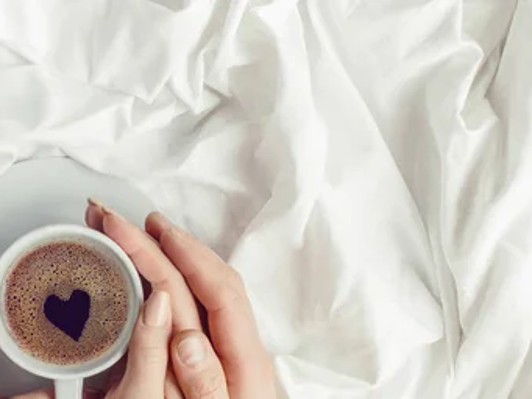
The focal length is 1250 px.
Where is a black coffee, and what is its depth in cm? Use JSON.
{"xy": [66, 303], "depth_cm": 71.2}
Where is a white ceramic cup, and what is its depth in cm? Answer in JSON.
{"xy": [44, 368], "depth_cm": 68.5}
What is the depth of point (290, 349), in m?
0.733
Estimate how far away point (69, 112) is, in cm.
71.2
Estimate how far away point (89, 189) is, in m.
0.727
